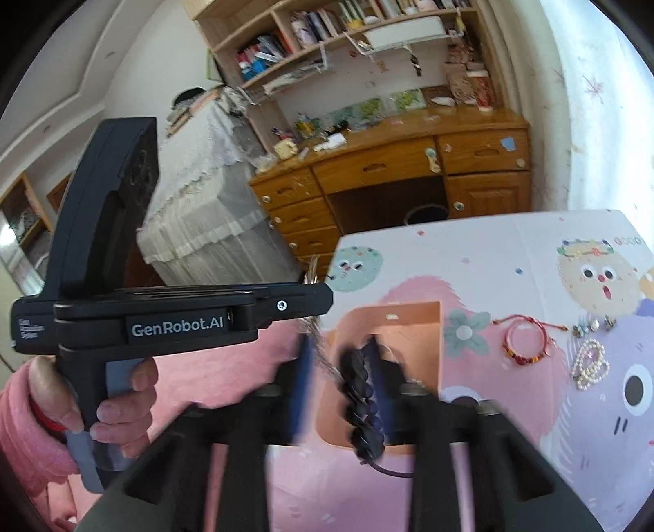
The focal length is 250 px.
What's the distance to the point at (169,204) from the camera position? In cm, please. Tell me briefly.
The distance from the camera to the point at (169,204) is 131.4 cm.
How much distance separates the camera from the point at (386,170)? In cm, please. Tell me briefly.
The camera is separated from the point at (386,170) by 86.8 cm.
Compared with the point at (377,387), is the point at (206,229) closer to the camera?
No
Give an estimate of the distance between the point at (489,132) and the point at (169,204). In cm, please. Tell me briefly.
Taking depth into account, the point at (489,132) and the point at (169,204) are 175.2 cm apart.
